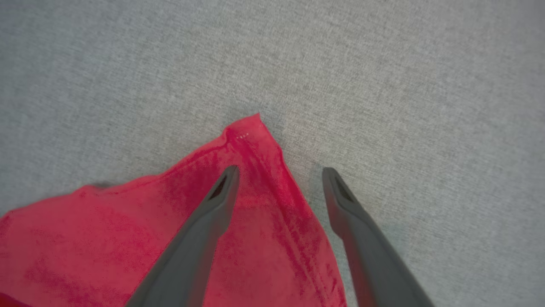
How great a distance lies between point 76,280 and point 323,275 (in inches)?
5.53

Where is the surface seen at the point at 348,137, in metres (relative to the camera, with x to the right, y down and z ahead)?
(0.045, -0.009, 0.121)

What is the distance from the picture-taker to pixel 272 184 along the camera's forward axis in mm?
111

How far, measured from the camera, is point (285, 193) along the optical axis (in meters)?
0.111

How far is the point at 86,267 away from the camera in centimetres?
11.2

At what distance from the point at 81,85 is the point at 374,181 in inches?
6.90

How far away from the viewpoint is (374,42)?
0.121m

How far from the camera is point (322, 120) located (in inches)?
4.70

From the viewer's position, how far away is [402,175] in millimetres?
123

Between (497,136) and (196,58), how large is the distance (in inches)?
7.56

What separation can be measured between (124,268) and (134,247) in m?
0.014

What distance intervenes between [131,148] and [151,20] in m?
0.072

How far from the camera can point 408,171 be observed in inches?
4.86

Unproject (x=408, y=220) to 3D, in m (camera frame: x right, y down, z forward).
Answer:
(0.083, 0.041, 0.125)

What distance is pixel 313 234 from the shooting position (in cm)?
11.6

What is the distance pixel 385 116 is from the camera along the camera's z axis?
0.122 m

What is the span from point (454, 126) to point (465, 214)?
0.185ft

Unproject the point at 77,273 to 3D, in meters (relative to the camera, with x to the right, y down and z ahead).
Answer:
(-0.110, 0.068, 0.112)
